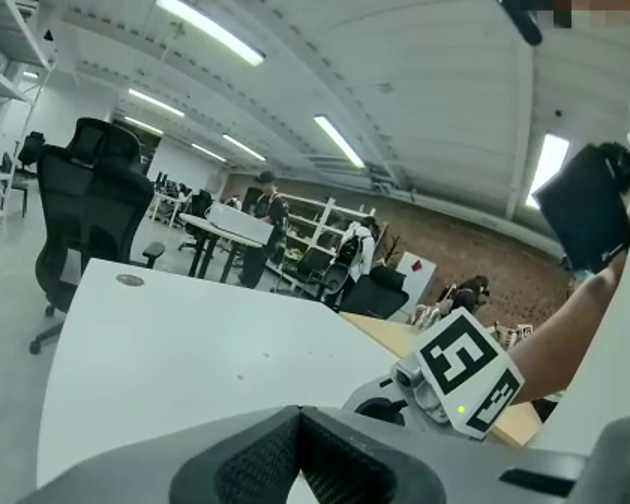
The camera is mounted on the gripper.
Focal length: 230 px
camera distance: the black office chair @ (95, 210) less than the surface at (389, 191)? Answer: Yep.
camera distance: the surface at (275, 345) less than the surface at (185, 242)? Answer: Yep.
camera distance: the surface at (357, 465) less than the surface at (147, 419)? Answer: Yep.
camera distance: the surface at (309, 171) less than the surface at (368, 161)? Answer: Nope.
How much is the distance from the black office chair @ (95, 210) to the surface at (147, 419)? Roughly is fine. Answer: 0.9 m.
